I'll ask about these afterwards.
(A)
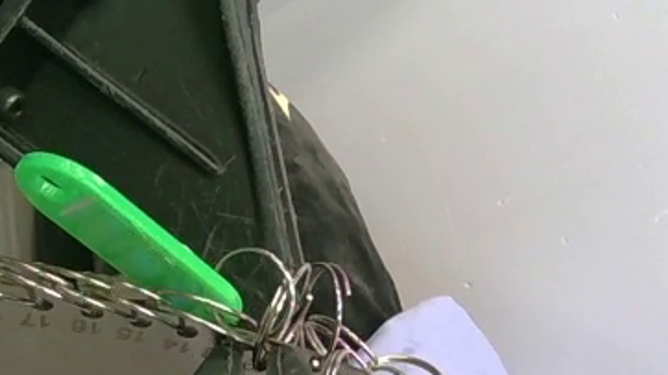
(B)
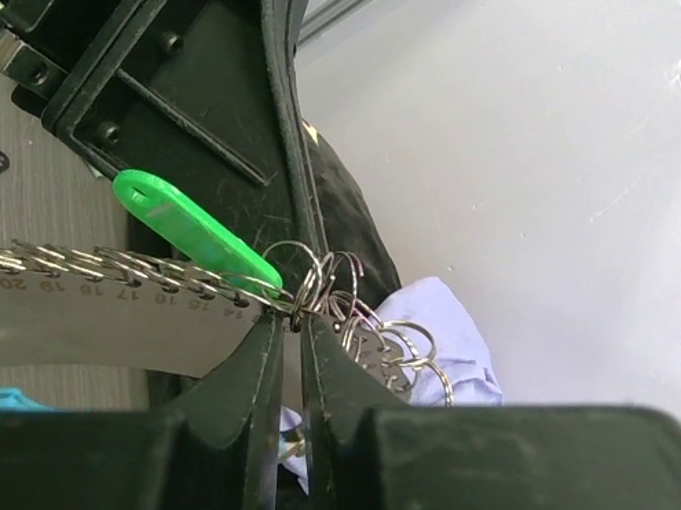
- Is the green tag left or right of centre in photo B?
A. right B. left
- B.
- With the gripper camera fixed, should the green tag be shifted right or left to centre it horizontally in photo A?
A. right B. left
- A.
